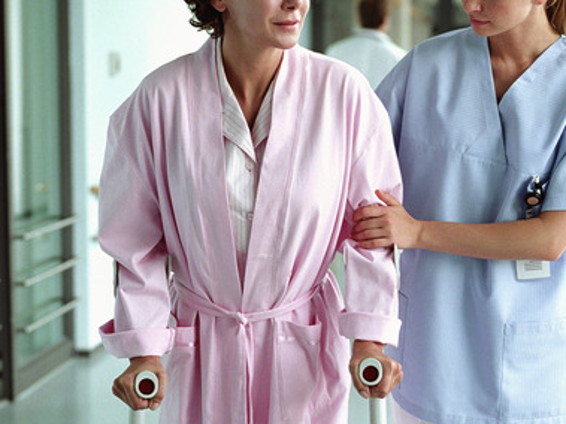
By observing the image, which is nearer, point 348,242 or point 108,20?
point 348,242

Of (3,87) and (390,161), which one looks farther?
(3,87)

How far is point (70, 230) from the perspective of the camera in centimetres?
489

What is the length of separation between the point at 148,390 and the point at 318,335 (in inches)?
11.6

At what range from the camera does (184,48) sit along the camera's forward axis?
5.75 metres

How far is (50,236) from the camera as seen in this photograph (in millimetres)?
4757

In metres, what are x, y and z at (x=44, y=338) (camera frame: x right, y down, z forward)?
(-1.00, 0.53, 4.74)

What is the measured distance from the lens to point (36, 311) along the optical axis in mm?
4654

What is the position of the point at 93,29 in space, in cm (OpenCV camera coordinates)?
(-83, -80, 493)

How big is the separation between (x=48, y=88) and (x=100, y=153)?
0.53 meters

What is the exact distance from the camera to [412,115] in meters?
2.04

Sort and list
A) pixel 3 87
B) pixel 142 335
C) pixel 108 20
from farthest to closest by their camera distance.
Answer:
pixel 108 20 > pixel 3 87 > pixel 142 335

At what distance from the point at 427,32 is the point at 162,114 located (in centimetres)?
622

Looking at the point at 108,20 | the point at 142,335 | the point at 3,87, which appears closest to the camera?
the point at 142,335

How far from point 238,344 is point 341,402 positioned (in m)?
0.21

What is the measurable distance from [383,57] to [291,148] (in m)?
3.70

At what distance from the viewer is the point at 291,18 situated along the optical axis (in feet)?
5.78

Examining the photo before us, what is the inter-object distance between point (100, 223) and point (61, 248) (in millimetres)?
3079

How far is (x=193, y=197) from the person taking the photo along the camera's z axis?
1.79m

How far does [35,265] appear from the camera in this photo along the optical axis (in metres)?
4.63

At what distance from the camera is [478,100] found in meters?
1.99

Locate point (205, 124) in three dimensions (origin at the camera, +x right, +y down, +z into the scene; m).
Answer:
(-0.12, -0.14, 1.80)
